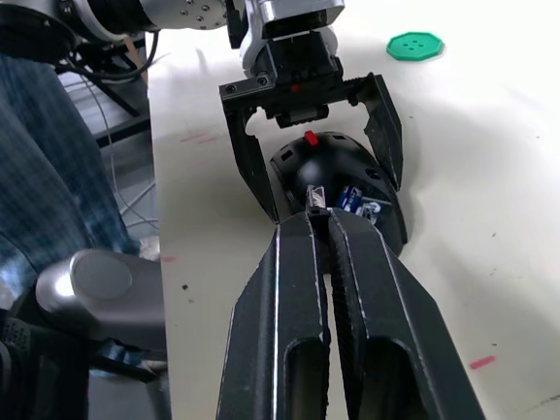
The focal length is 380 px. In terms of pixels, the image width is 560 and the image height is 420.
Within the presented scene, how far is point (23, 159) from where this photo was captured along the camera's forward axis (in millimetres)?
654

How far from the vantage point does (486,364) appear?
162mm

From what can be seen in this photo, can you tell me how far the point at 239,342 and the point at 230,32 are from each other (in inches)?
9.26

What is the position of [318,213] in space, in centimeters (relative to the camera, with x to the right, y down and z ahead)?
(0.9, 0.1, 9.3)

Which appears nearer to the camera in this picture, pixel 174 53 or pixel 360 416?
pixel 360 416

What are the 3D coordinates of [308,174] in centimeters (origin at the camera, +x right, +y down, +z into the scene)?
(1.6, -2.1, 21.8)

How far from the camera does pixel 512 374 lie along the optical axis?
0.158 m

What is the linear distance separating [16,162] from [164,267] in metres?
0.567

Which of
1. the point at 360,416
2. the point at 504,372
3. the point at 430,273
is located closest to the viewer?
the point at 360,416

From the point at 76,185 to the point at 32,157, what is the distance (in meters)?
0.248

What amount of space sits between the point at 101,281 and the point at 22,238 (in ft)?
1.367

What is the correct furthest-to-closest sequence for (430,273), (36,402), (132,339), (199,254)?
(132,339), (36,402), (199,254), (430,273)

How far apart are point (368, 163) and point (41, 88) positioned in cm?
80.7

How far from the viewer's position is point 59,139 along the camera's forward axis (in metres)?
0.837

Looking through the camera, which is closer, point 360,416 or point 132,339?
point 360,416

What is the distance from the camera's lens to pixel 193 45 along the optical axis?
0.437 metres

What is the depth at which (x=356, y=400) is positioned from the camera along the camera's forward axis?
6.6cm

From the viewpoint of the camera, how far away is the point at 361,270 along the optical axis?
0.070 metres

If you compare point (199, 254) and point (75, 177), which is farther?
point (75, 177)

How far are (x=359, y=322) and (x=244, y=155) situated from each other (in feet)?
0.579

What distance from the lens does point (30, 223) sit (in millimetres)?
692

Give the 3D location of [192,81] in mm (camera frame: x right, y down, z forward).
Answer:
(-88, -130, 383)

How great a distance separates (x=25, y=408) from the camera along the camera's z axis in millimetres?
280
